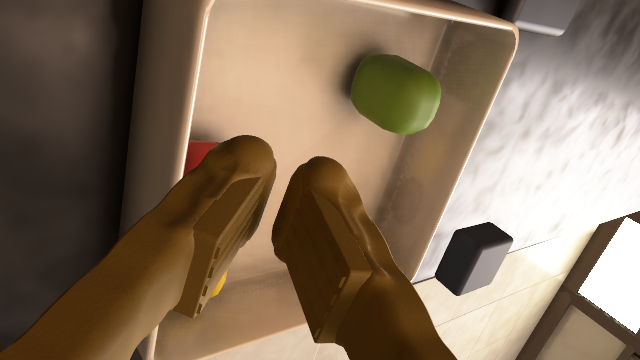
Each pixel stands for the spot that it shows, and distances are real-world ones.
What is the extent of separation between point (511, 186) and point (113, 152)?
39.0 centimetres

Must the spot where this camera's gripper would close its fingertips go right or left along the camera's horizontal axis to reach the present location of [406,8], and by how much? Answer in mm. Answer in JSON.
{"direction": "right", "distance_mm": 49}

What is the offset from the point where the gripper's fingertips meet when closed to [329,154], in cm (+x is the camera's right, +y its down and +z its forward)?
(1.8, -1.8, 16.8)

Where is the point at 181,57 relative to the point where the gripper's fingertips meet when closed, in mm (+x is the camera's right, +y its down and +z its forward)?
(-36, -45, 39)

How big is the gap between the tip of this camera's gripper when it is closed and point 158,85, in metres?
0.085

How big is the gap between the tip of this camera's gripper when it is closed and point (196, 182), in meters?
0.030

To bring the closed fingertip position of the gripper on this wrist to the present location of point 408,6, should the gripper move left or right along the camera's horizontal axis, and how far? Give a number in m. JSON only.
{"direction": "right", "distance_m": 0.050}

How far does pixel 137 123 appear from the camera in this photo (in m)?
0.213

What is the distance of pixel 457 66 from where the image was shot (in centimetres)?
30.5

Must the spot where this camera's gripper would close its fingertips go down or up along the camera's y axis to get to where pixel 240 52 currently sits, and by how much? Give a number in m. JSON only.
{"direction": "up", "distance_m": 0.062}

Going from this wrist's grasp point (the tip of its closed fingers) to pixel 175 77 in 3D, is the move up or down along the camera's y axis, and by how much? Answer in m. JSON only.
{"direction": "up", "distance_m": 0.039}

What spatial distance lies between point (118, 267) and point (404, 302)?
53 mm

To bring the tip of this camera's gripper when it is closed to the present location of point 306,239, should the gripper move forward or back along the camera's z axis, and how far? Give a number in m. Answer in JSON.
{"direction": "back", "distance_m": 0.018}

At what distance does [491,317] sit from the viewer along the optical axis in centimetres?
349.5

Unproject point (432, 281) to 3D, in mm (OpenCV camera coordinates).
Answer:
(584, 527, 2616)

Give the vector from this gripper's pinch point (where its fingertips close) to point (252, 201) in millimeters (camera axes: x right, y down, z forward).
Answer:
(-3, 2, -23)

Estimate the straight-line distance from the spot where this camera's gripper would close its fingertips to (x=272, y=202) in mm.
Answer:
162

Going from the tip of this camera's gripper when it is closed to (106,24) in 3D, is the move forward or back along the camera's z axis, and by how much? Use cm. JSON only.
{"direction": "forward", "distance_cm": 6.4}

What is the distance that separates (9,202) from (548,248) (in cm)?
367.6

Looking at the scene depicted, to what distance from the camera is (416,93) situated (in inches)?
9.80
